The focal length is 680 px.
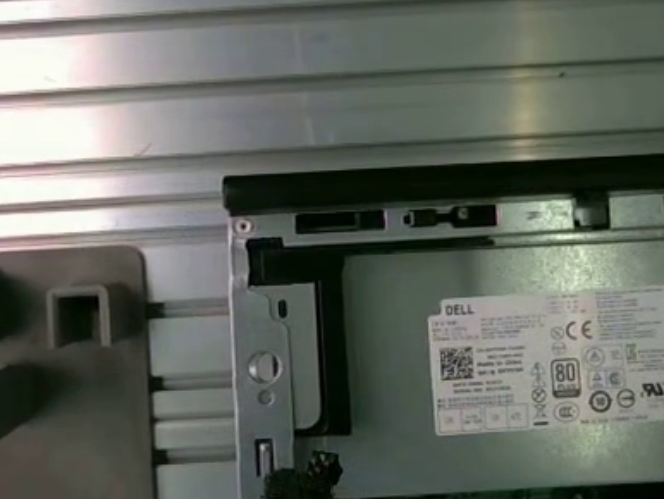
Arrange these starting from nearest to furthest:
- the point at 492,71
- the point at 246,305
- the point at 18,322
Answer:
the point at 246,305
the point at 18,322
the point at 492,71

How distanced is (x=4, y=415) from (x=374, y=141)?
0.773ft

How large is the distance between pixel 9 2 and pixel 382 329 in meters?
0.29

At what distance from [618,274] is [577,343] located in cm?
2.5

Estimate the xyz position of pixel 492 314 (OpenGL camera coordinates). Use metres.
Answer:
(0.050, -0.020, -0.219)

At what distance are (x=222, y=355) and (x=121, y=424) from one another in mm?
65

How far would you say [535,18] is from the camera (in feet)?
1.26

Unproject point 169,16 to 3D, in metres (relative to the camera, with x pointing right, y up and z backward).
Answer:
(-0.089, 0.128, -0.363)

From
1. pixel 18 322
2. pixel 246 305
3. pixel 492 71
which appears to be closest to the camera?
pixel 246 305

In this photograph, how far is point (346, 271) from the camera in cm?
21.4

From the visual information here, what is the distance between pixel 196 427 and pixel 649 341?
0.757 feet

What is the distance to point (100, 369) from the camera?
35.4 cm

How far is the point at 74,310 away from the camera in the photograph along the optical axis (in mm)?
328

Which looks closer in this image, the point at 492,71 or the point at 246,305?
the point at 246,305

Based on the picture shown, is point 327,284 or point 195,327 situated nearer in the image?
point 327,284

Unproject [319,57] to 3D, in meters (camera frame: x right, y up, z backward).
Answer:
(-0.007, 0.105, -0.372)

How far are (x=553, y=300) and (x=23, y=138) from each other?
0.929ft

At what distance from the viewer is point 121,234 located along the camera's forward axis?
1.183 ft

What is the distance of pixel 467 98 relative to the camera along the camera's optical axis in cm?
38.1

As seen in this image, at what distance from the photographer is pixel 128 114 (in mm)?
361

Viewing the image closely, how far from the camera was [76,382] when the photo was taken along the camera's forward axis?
35.3 cm

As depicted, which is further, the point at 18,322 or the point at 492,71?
the point at 492,71

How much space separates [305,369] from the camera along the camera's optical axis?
201 mm
